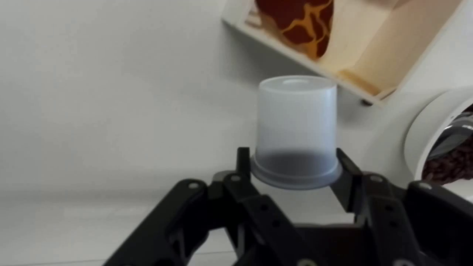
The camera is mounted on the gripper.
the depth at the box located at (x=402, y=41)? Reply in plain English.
The box located at (x=402, y=41) appears at a camera distance of 8.1 inches.
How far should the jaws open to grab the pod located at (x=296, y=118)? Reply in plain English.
Side to side, the width of the pod located at (x=296, y=118) is about 1.7 inches.
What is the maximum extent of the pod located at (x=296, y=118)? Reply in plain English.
Taking its longest dimension, the pod located at (x=296, y=118) measures about 2.5 inches.
